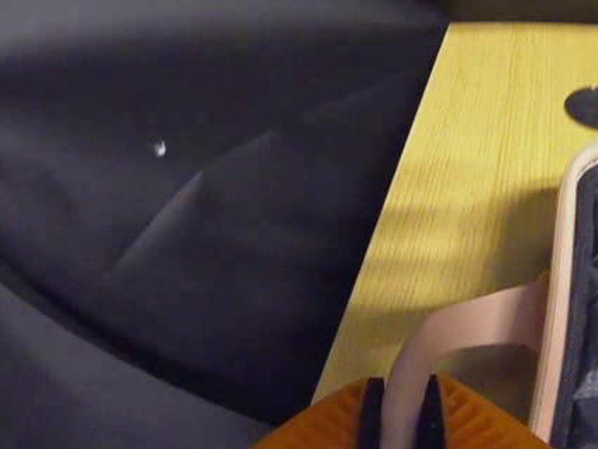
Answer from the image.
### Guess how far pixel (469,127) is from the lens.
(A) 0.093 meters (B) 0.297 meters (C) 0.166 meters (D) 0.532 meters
(B) 0.297 meters

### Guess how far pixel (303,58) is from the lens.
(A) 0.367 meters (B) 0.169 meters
(A) 0.367 meters

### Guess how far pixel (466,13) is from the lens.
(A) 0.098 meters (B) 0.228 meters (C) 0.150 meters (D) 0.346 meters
(D) 0.346 meters

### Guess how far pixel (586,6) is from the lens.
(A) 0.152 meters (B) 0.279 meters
(B) 0.279 meters

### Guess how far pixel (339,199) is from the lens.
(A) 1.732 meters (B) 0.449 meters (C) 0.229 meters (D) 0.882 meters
(B) 0.449 meters

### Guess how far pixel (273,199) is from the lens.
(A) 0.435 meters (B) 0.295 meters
(A) 0.435 meters

